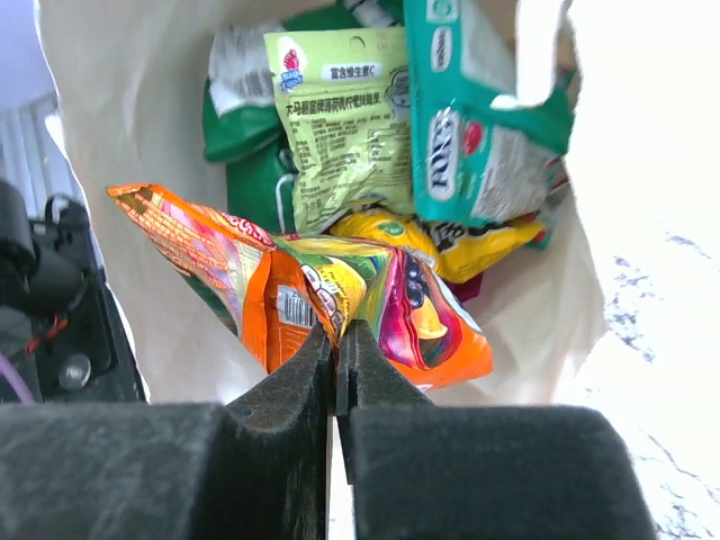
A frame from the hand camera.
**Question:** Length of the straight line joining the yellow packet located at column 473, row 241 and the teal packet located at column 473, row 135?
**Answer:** about 6.2 centimeters

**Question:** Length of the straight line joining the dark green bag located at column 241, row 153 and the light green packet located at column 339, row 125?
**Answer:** about 5.2 centimeters

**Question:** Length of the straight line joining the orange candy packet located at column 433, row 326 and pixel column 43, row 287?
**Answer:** about 37.0 centimeters

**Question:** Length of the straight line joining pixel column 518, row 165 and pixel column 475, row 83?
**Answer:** about 5.3 centimeters

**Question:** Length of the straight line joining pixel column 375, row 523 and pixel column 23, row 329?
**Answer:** about 50.1 centimeters

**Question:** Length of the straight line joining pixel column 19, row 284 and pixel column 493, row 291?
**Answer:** about 36.8 centimeters

